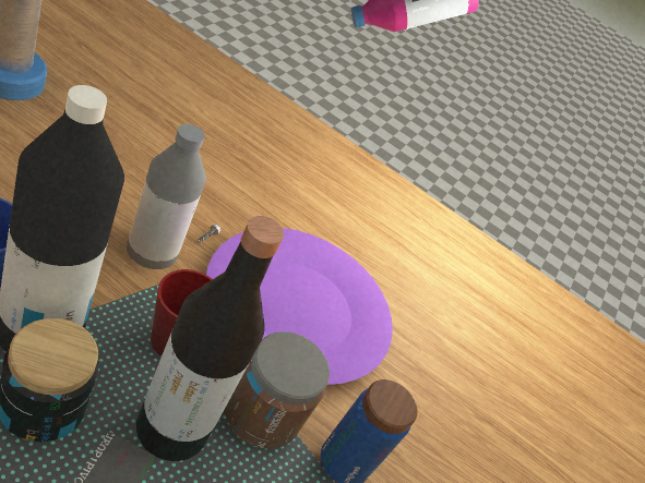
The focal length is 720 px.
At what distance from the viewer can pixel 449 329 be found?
1021 millimetres

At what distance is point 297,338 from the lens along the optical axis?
0.763 meters

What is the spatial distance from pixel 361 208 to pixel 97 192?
1.949ft

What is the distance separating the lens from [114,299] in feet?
2.745

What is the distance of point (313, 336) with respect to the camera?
2.979 ft

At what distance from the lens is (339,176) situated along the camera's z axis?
118.1cm

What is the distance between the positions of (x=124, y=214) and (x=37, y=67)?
273 mm

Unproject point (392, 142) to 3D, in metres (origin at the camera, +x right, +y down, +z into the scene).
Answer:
(0.251, -0.356, 2.584)

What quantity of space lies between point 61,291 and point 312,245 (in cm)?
41.5

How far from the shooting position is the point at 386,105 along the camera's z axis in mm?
2758

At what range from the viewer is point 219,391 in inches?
25.57

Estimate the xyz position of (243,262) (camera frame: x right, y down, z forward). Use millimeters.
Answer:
(-62, 16, 566)

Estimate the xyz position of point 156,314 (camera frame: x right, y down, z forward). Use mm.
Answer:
(-178, 78, 772)

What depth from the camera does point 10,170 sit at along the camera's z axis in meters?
0.914

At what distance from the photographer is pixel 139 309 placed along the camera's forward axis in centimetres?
83.9

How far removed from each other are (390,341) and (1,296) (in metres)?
0.471
